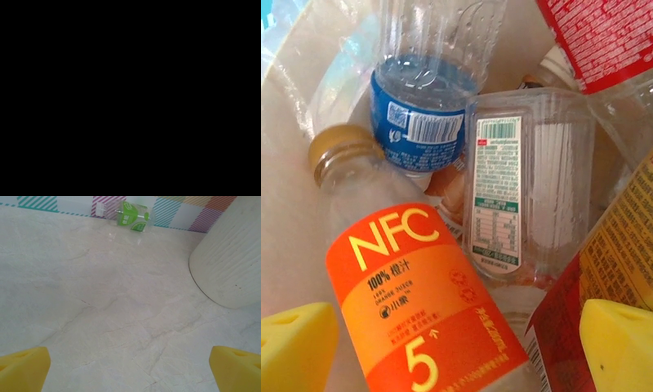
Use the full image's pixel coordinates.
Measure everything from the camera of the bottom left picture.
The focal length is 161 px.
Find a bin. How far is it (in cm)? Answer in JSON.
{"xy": [228, 257], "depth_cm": 33.3}
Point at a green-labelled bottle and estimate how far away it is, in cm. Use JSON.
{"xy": [132, 214], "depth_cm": 41.4}
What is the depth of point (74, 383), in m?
0.248
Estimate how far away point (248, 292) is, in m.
0.340
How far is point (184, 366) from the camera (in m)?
0.317
